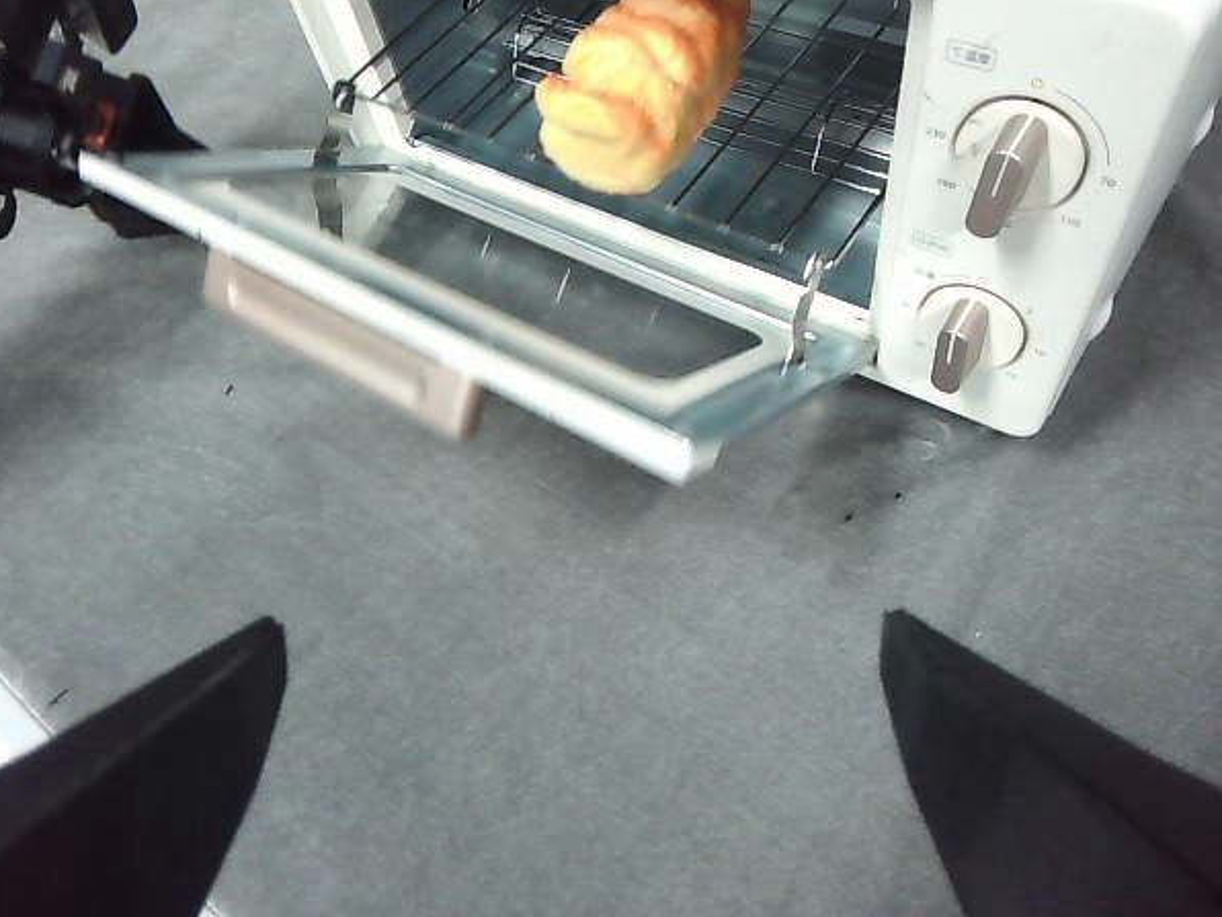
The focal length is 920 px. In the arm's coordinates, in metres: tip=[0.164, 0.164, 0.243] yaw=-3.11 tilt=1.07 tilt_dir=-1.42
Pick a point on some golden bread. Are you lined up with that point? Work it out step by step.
Golden bread: pixel (644, 72)
Spot straight below the gripper: below the image
Offset right in the image ≈ 0.007 m
Offset up in the image ≈ 0.276 m
Image right, in the arm's axes = (cos(yaw), sin(yaw)) = (cos(-3.11), sin(-3.11)) = (-1.000, -0.032)
Image up, in the arm's axes = (-sin(yaw), cos(yaw)) = (0.032, -1.000)
Move = offset right × image right + offset up × image up = 0.007 × (-1.000, -0.032) + 0.276 × (0.032, -1.000) = (0.002, -0.276) m
Goal = tip + move = (0.164, 0.164) + (0.002, -0.276) = (0.166, -0.112) m
Distance to move = √(0.002² + (-0.276)²) = 0.276 m
Lined up (within 0.02 m)? 0.276 ≥ 0.02, so no
